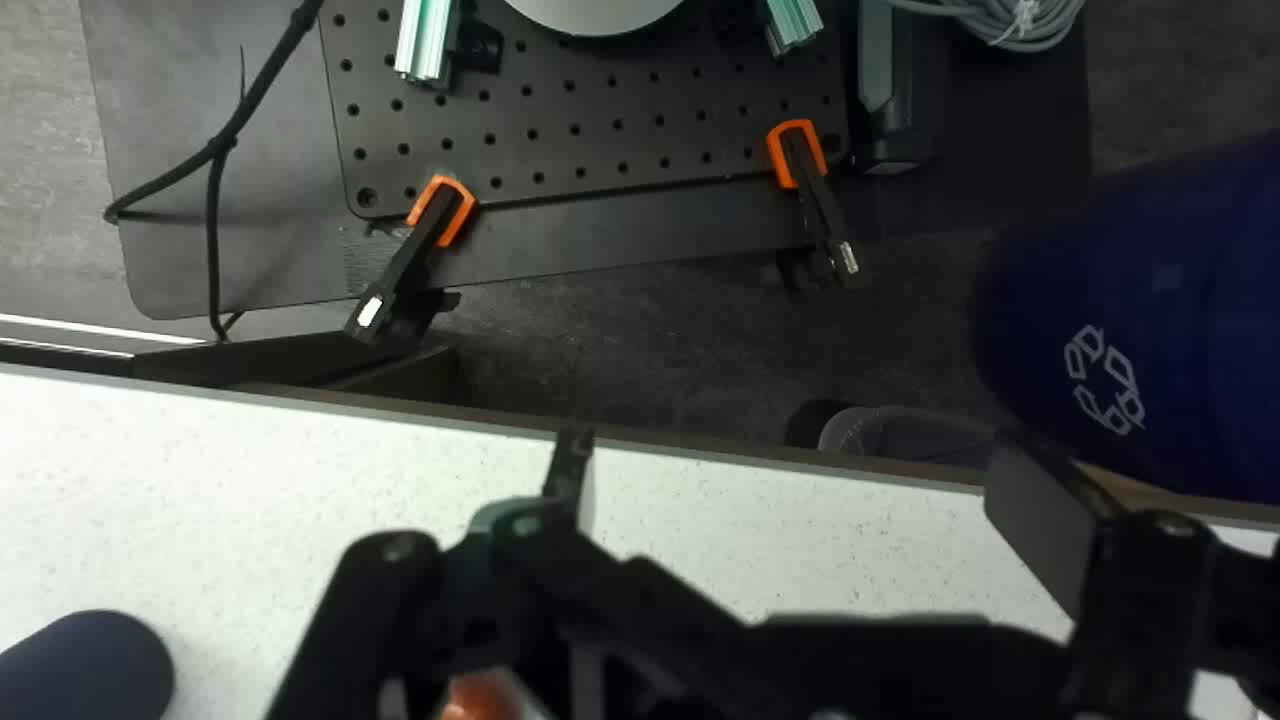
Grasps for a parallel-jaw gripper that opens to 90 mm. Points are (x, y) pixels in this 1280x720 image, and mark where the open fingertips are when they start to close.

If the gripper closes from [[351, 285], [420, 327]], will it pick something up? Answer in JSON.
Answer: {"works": true}

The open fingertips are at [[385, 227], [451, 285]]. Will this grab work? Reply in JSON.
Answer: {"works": true}

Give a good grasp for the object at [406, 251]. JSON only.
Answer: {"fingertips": [[387, 242], [443, 278]]}

